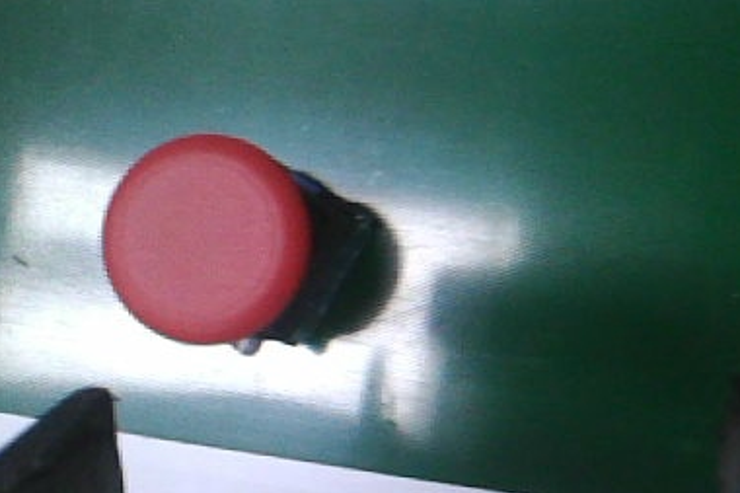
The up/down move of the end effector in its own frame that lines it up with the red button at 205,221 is 0.6 inches up.
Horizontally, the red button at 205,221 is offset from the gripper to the left.
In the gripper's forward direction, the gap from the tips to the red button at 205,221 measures 1.5 inches.
